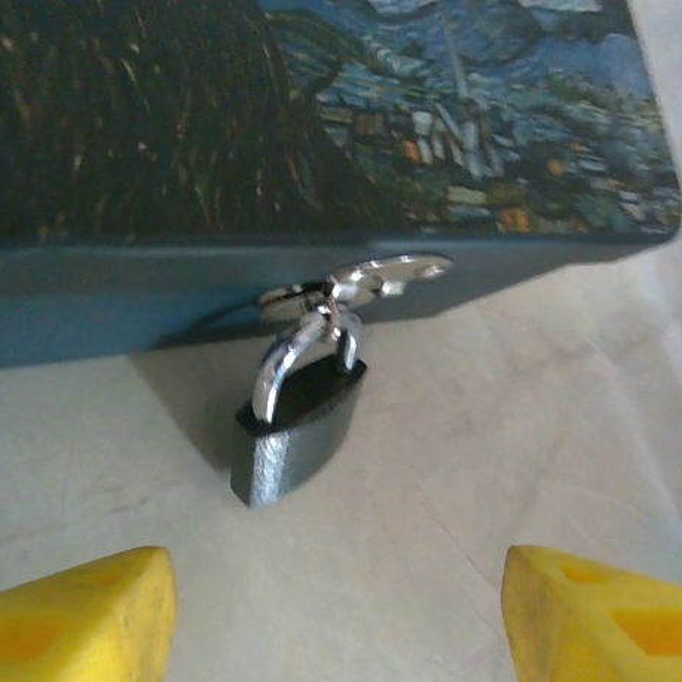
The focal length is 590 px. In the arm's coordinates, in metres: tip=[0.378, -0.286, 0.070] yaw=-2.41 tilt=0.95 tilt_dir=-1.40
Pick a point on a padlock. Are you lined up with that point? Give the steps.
Padlock: pixel (297, 431)
Spot straight below the gripper: (209, 569)
Error right in the image ≈ 0.003 m
Error up in the image ≈ 0.027 m
Image right, in the arm's axes = (cos(yaw), sin(yaw)) = (cos(-2.41), sin(-2.41)) = (-0.744, -0.668)
Image up, in the arm's axes = (-sin(yaw), cos(yaw)) = (0.668, -0.744)
Move = error right × image right + error up × image up = 0.003 × (-0.744, -0.668) + 0.027 × (0.668, -0.744) = (0.016, -0.022) m
Target = tip + move = (0.378, -0.286) + (0.016, -0.022) = (0.394, -0.308) m
Length of the move = √(0.016² + (-0.022)²) = 0.027 m
Lined up (within 0.02 m)? 0.027 ≥ 0.02, so no
